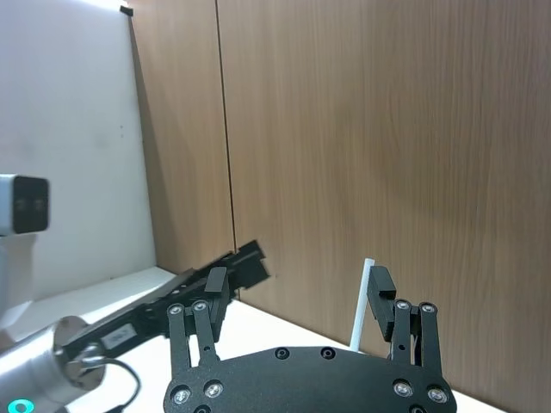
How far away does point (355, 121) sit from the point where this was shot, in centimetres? I'd estimate 44.5 centimetres.
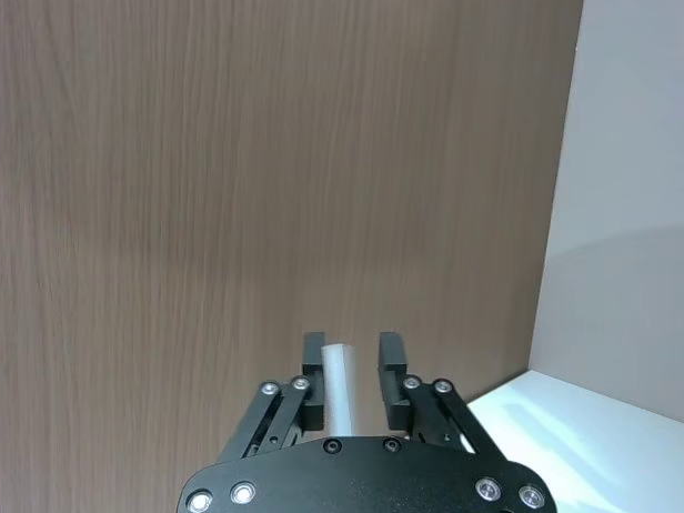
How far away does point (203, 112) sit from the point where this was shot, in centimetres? I'd estimate 26.5 centimetres.
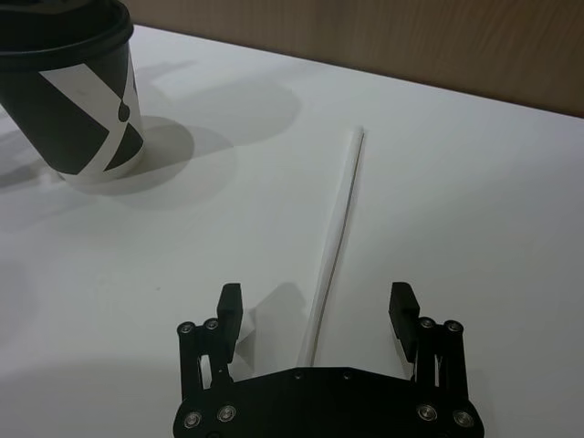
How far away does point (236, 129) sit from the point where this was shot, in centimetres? I'd estimate 29.4 centimetres.
